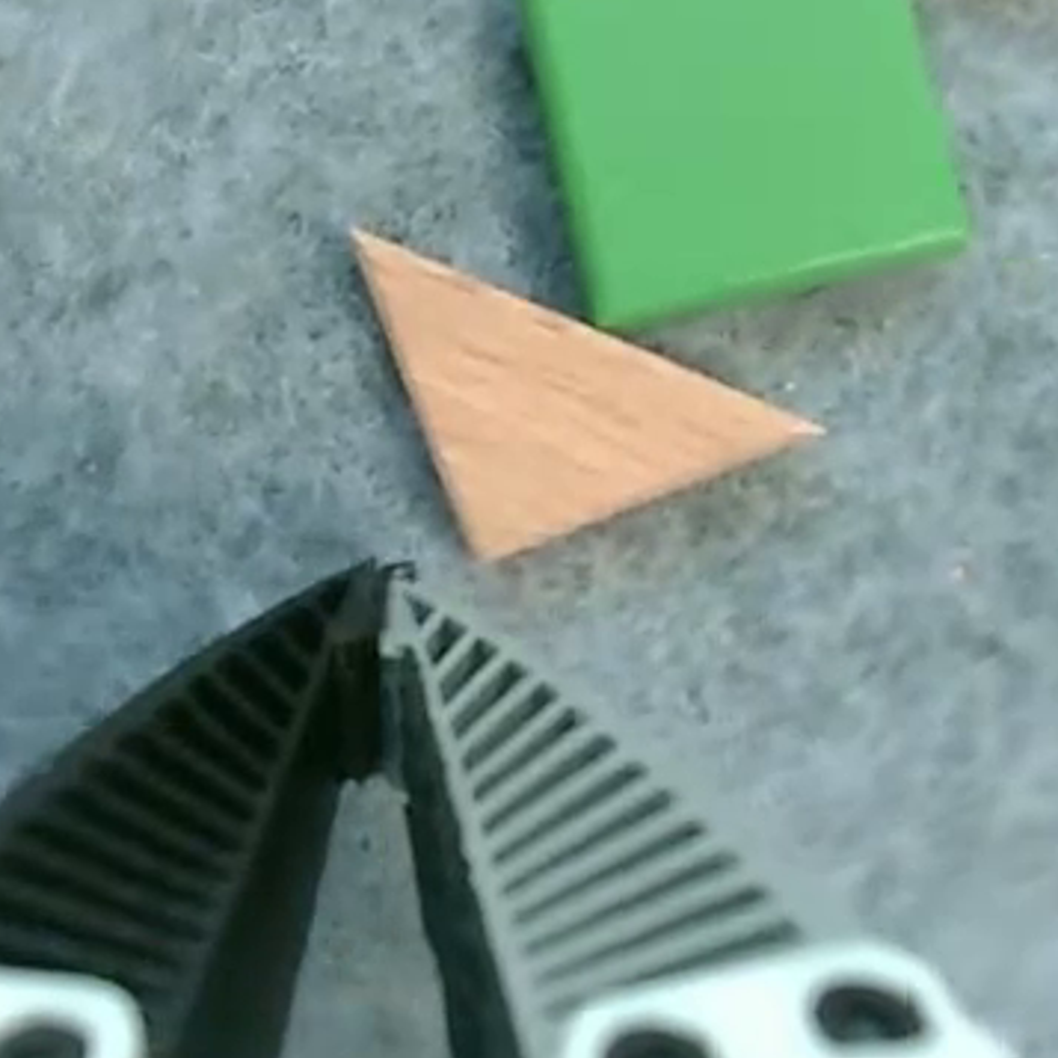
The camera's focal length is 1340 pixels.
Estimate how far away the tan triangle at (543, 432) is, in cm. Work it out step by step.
Physical span: about 2.4 cm
Edge pixels: (490, 558), (589, 326)
Span in the image = sqrt((589 - 490)^2 + (558 - 326)^2) = 252 px
Depth = focal length * physical span / span in the image = 1340 * 2.4 / 252 = 12.8 cm
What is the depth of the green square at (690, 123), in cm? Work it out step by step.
Physical span: about 3.6 cm
Edge pixels: (556, 155), (926, 69)
Span in the image = sqrt((926 - 556)^2 + (155 - 69)^2) = 380 px
Depth = focal length * physical span / span in the image = 1340 * 3.6 / 380 = 12.7 cm
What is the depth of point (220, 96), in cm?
13.9
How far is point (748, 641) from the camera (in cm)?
13.2
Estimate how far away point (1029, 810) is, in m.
0.13
